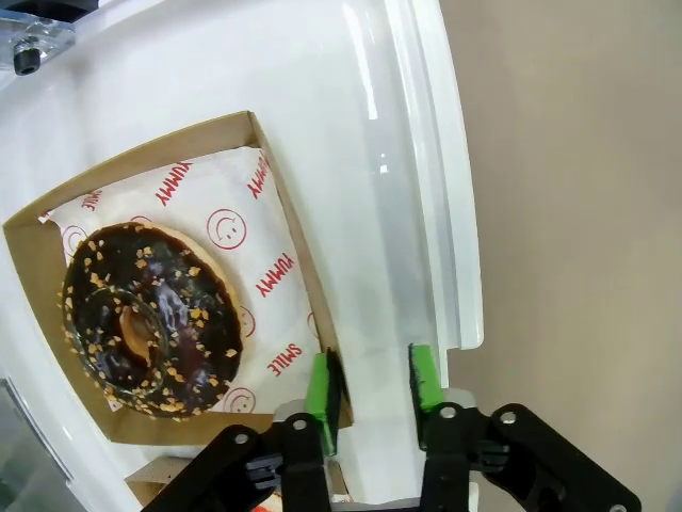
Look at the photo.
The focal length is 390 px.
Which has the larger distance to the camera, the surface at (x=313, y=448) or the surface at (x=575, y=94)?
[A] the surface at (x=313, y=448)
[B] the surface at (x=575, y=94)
B
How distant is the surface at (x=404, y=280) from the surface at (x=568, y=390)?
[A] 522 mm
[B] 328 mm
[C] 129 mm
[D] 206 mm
C
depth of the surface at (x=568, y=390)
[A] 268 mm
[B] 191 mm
B
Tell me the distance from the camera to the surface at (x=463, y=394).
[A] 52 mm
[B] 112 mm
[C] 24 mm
B
